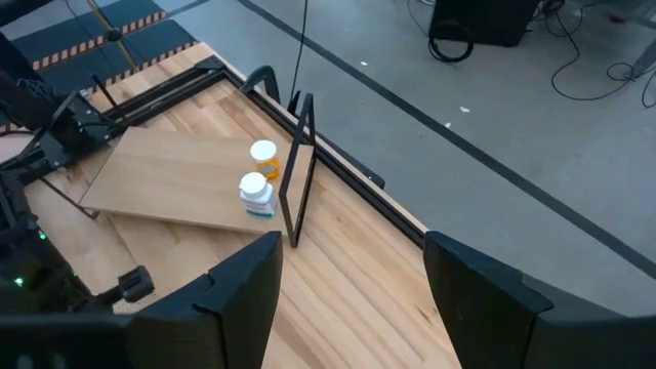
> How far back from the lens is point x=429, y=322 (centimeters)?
Roughly 52.0 cm
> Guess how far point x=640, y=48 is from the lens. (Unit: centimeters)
Roughly 222.2 cm
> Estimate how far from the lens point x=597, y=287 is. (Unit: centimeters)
Roughly 138.4 cm
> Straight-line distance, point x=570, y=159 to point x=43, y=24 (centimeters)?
Roughly 352.2 cm
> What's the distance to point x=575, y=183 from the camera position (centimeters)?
Roughly 166.7 cm
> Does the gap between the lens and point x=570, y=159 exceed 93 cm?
Yes
